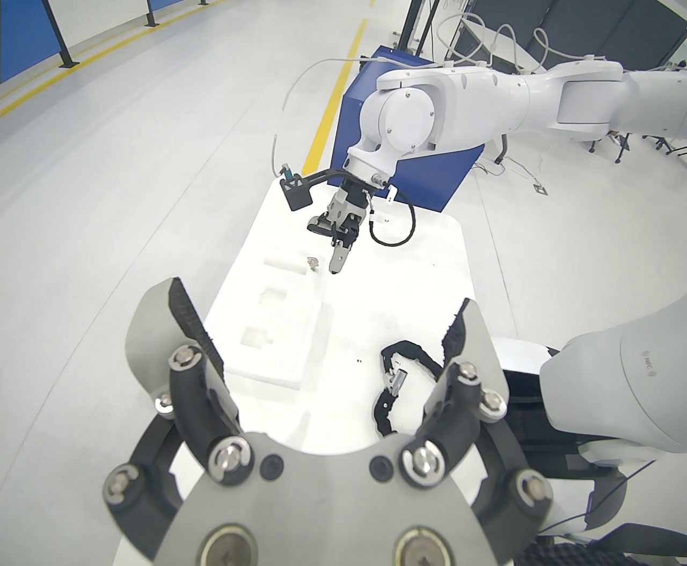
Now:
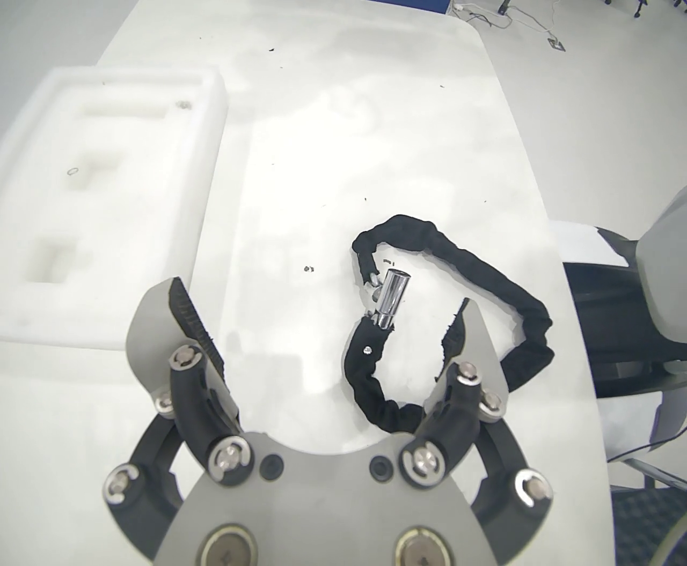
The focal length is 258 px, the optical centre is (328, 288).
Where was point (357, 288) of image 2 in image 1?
[382, 374]
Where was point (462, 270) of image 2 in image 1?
[434, 372]
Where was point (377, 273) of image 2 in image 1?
[392, 368]
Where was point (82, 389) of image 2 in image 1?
[253, 404]
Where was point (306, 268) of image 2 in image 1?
[357, 360]
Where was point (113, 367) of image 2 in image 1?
[269, 396]
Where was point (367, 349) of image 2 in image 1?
[385, 405]
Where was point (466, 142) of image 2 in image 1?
[443, 301]
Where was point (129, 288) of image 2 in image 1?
[288, 360]
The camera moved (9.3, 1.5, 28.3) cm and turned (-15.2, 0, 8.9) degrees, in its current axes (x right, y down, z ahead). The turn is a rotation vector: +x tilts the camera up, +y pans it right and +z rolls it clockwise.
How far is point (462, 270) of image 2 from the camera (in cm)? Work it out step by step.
Same point in image 1: (434, 372)
Lens distortion: small
Corrected for the turn = (434, 372) rotated by (15.2, 0, -8.9) degrees = (436, 285)
Shift in x = 436 - 462 = -26 px
Pixels from centre = 436 - 328 = 108 px
Depth = (focal length × move right - pixels from centre × move ahead) / shift = (258 × 9.3 - 108 × 28.3) / (-26) = (2399.4 - 3056.4) / (-26) = -657 / (-26) = 25.3 cm
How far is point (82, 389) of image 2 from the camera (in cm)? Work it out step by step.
Same point in image 1: (253, 404)
Lens distortion: too large to triangulate
Depth by eye ≈ 19.3 cm
